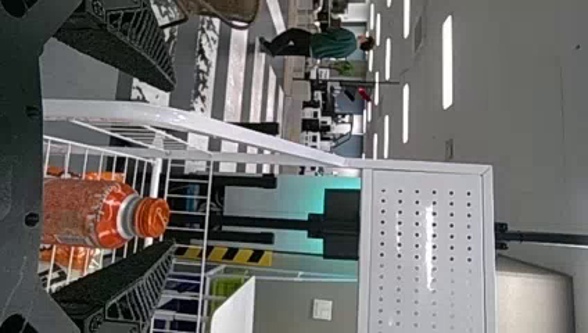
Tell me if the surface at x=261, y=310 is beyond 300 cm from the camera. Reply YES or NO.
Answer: NO
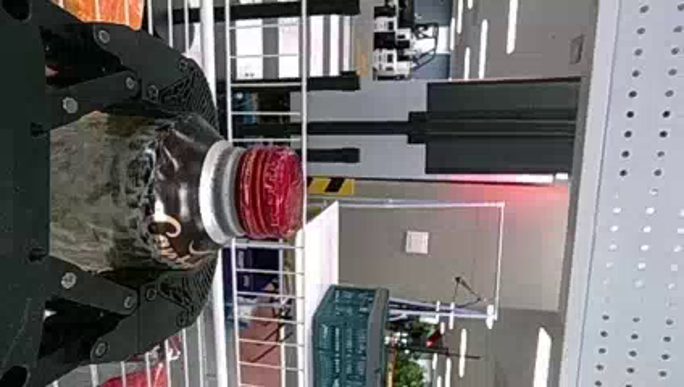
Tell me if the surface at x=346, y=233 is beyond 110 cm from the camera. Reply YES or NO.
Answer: YES
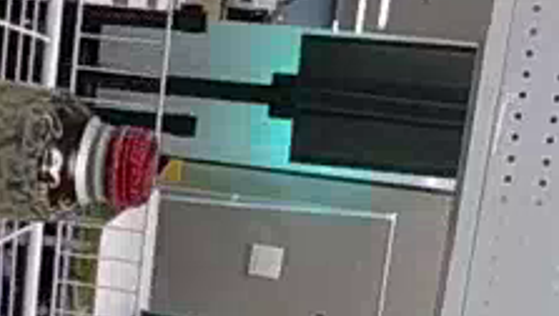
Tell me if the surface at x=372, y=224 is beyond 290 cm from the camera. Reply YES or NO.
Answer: NO
